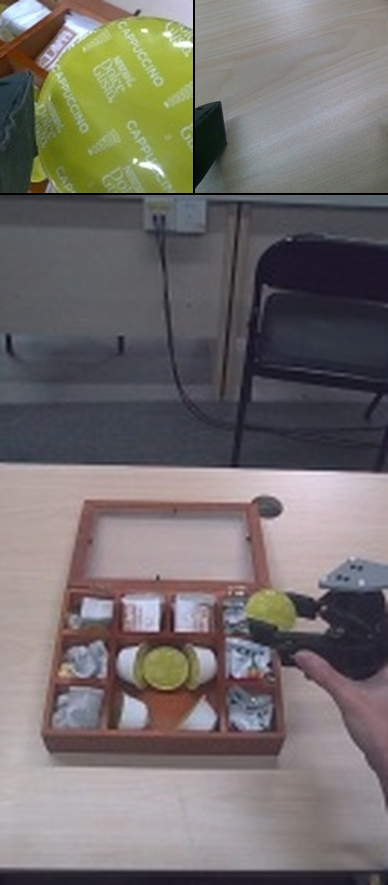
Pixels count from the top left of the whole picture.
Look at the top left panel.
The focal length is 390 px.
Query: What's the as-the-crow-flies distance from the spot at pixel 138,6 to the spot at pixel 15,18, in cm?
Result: Approximately 11.1 centimetres.
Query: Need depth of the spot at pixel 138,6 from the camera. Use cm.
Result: Depth: 35.1 centimetres.
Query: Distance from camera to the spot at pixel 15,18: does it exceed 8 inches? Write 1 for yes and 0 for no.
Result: 1
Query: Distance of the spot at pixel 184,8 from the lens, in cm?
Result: About 35.4 centimetres.
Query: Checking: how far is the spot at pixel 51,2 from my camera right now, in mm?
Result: Depth: 319 millimetres.
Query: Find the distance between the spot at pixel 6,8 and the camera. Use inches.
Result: Close to 13.4 inches.
